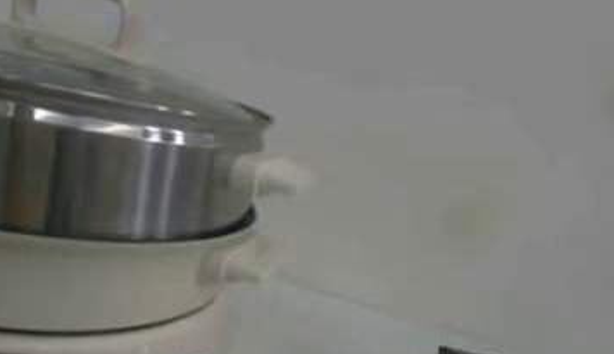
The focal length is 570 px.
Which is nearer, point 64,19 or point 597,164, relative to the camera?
point 597,164

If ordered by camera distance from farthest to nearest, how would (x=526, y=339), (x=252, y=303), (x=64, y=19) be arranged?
(x=64, y=19)
(x=526, y=339)
(x=252, y=303)

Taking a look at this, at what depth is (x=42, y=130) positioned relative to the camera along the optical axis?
272 millimetres

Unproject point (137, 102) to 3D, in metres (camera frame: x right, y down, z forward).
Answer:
(-0.087, -0.038, 0.296)

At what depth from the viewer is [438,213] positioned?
695 millimetres

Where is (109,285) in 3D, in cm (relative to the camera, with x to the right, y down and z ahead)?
(-10.8, 5.9, 30.3)

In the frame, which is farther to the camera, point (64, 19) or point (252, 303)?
point (64, 19)

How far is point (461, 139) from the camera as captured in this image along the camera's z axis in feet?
2.249

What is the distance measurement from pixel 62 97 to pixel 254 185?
0.122m

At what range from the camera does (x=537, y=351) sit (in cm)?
68.3

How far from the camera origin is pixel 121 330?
32.3 cm

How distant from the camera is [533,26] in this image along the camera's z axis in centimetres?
66.5

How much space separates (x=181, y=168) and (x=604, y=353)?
599mm

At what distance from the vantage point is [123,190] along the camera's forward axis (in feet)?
0.975

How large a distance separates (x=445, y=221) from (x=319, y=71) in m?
0.240

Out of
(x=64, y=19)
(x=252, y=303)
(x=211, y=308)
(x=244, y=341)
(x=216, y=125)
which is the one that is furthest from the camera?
(x=64, y=19)

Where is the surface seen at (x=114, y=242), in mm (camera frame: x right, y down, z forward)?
(-101, 35, 296)

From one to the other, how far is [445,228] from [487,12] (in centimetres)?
25.4

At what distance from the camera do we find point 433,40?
2.247ft

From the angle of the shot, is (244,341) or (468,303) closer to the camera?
(244,341)

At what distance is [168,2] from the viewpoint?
73.9cm

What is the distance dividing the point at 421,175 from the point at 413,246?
0.088 m

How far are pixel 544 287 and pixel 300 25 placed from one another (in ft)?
1.424
